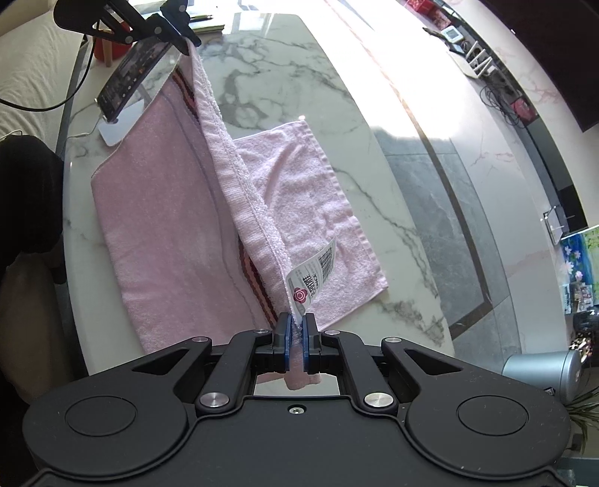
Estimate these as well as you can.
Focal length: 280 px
Query: What's the depth of the spot at x=395, y=105 in this frame, in inches?
Result: 46.1
Query: How much distance separates the camera from the spot at x=150, y=205, in inches?
Result: 11.2
Query: Find the real distance, not the image one, between the spot at x=430, y=138 and the spot at x=456, y=183. (Unit: inches)
Result: 10.0
Query: How far away from the viewer does the spot at x=456, y=183 sit, in inches?
Result: 44.9
Query: The spot at x=430, y=138 — depth, in inches?
Result: 46.2
Query: Which is nearer to us in this shot, the spot at x=304, y=225 or the spot at x=498, y=321?
Result: spot at x=304, y=225
Query: please estimate depth for the spot at x=397, y=251
(Unit: inches)
Result: 17.6
Query: So how far is the spot at x=150, y=205 from the spot at x=397, y=251, in inches?
Result: 14.7
